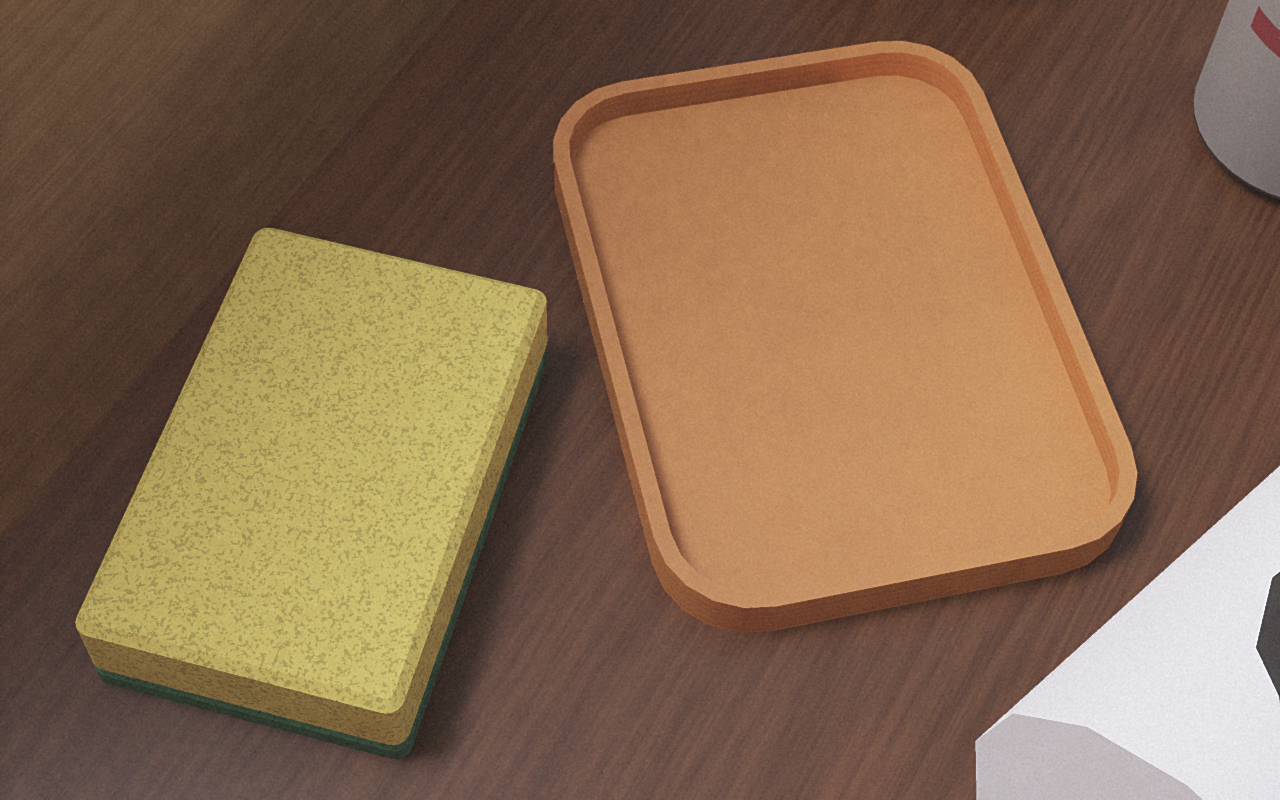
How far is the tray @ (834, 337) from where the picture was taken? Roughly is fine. The camera is 452 mm from the tray @ (834, 337).
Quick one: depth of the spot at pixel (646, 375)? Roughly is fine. It's about 445 mm away.
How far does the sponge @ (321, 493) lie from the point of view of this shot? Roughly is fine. It's 402 mm away.
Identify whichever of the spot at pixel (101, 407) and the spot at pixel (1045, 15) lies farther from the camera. It would be the spot at pixel (101, 407).
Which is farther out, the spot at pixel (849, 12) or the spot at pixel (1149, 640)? The spot at pixel (849, 12) is farther.
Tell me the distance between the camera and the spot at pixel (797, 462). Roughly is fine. The depth is 434 mm.
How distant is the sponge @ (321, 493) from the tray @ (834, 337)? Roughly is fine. My estimate is 122 mm.
